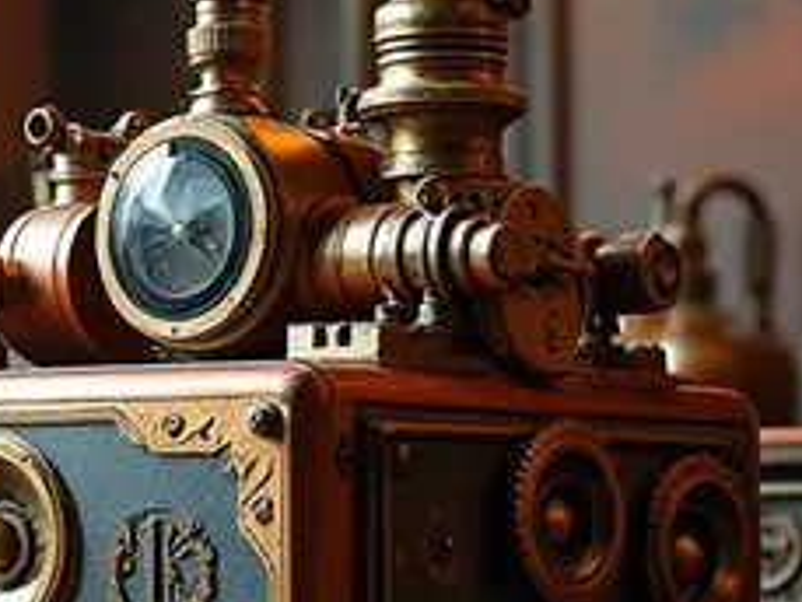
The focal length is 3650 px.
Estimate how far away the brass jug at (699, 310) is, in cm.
395.1
